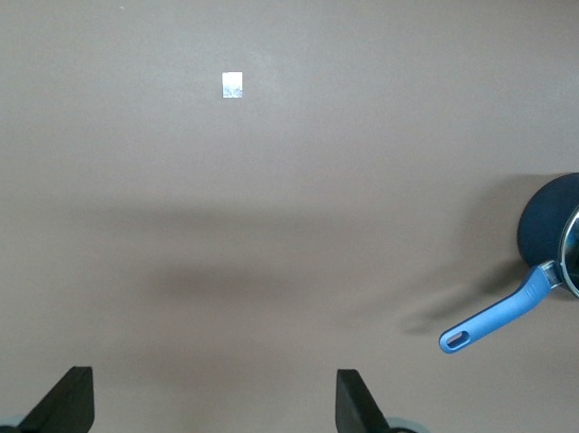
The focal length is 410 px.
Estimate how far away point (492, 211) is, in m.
0.56
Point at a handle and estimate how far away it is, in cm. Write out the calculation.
Position in the image: (542, 279)
Endpoints: (445, 351), (553, 272)
Span in the image = √((553 − 445)² + (351 − 272)²) = 134 px
Physical span ≈ 16.5 cm
Distance = focal length × physical span ÷ span in the image = 410 × 16.5 ÷ 134 = 50.5 cm
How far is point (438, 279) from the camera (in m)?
0.57
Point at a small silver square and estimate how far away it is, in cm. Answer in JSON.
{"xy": [233, 86], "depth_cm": 51.3}
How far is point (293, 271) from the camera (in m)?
0.57
